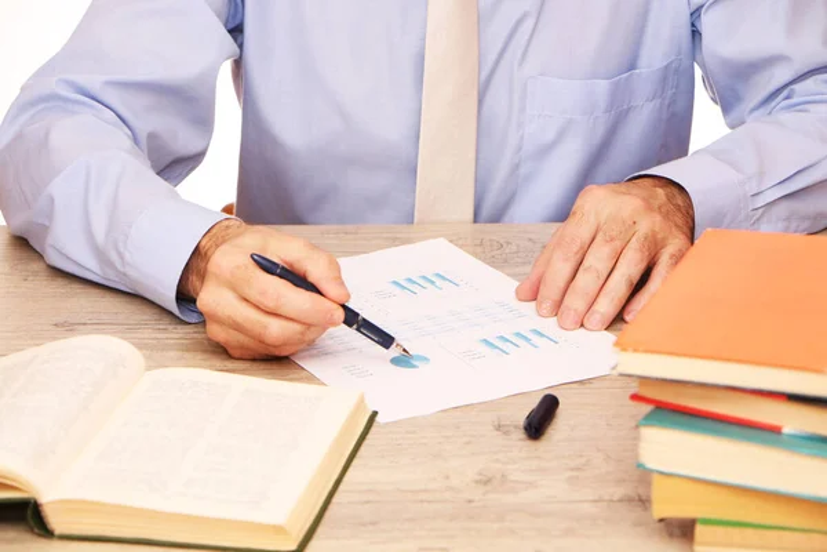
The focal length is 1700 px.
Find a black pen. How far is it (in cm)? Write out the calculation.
Location: (349, 312)
Endpoints: (252, 254), (410, 355)
Apparent size = √((410 - 252)² + (355 - 254)²) = 188 px
Actual size ≈ 13.0 cm
Distance from the camera = focal length · actual size / apparent size = 1700 · 13.0 / 188 = 117.6 cm
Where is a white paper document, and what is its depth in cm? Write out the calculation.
Location: (447, 336)
Endpoints: (295, 355), (612, 349)
Apparent size = √((612 - 295)² + (355 - 349)²) = 317 px
Actual size ≈ 22.7 cm
Distance from the camera = focal length · actual size / apparent size = 1700 · 22.7 / 317 = 121.7 cm
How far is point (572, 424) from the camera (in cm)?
110.4
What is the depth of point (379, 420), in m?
1.108
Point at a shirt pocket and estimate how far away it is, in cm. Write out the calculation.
Location: (590, 134)
Endpoints: (516, 198), (680, 65)
Apparent size = √((680 - 516)² + (198 - 65)²) = 211 px
Actual size ≈ 19.8 cm
Distance from the camera = focal length · actual size / apparent size = 1700 · 19.8 / 211 = 159.5 cm
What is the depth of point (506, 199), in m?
1.597
